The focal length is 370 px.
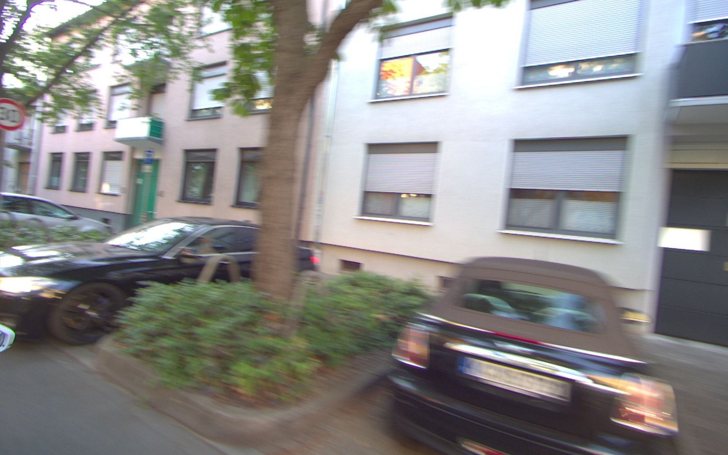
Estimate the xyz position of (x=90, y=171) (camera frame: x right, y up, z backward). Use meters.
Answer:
(-13.50, 3.14, -18.34)

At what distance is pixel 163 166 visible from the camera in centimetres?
1495

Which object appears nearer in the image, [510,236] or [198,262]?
[198,262]

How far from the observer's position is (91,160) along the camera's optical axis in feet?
60.2

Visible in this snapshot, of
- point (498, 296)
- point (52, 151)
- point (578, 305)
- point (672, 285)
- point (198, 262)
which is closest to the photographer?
point (578, 305)

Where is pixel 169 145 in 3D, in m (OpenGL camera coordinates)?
(-7.79, 3.50, -14.83)

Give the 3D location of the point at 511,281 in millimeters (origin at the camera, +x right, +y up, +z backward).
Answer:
(1000, -290, -2560)

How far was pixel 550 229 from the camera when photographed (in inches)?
301

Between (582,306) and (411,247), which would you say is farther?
(411,247)

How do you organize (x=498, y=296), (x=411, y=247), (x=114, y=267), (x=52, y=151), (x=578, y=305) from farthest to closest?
(x=52, y=151)
(x=411, y=247)
(x=114, y=267)
(x=498, y=296)
(x=578, y=305)

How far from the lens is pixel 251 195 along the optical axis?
1300 centimetres

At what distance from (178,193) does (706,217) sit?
50.8ft

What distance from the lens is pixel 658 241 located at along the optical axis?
23.2ft

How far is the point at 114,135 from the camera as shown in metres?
17.3

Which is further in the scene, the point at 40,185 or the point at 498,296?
the point at 40,185

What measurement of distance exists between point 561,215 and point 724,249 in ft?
8.83

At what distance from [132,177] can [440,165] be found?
14.4 m

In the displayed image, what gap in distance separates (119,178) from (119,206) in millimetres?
1414

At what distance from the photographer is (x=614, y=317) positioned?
2.27 meters

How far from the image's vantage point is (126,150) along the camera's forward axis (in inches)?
654

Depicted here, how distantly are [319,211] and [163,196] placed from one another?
8.08m

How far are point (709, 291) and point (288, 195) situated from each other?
7.79 metres

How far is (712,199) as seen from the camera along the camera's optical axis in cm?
681
